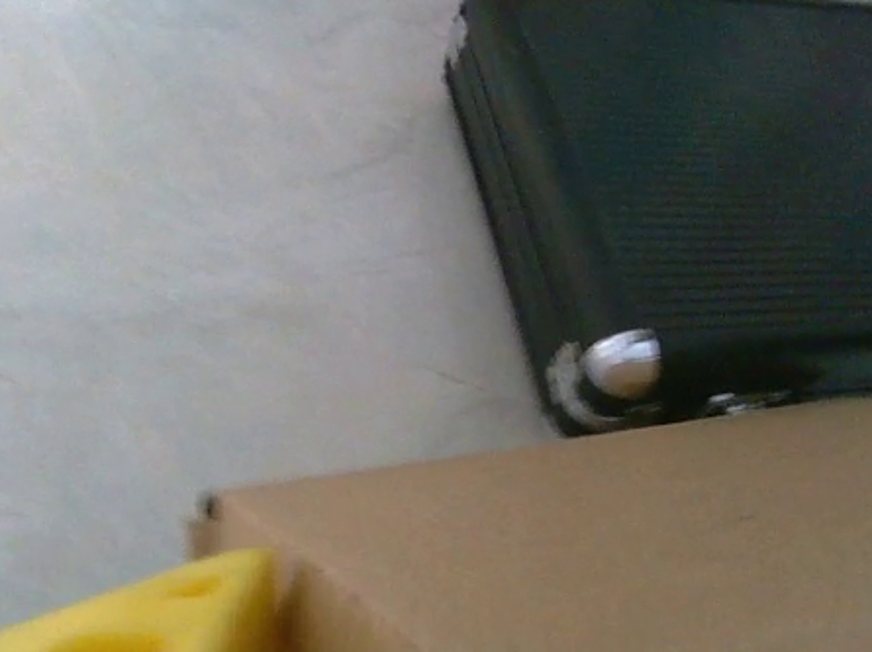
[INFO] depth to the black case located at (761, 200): 27.1cm
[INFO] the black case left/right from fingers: right: 11.8cm
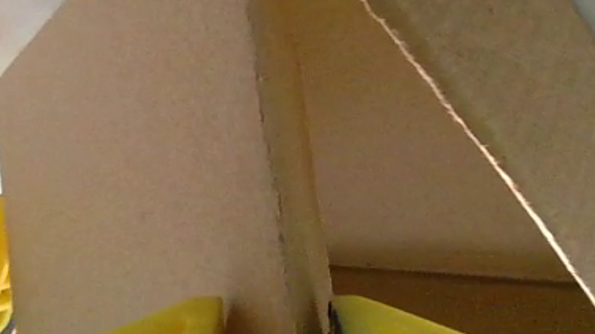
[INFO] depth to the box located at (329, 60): 16.6cm
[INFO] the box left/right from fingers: right: 1.5cm
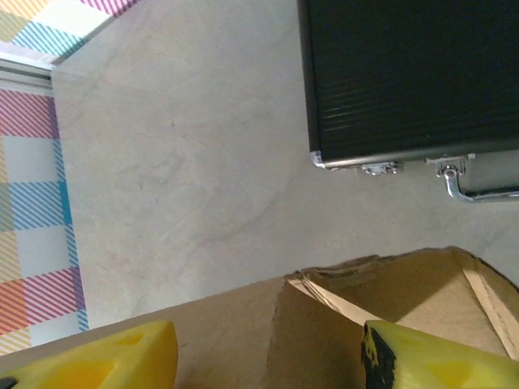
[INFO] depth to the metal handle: 26.7cm
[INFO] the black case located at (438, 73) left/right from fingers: right: 11.4cm
